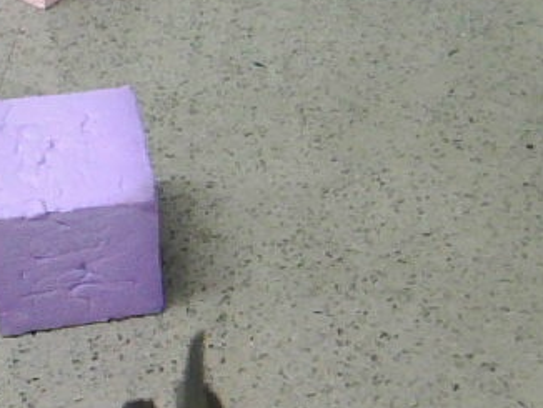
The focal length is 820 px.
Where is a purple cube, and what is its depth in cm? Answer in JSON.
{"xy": [65, 212], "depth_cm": 25.4}
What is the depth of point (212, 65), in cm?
40.0
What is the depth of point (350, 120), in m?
0.369
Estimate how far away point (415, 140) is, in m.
0.358
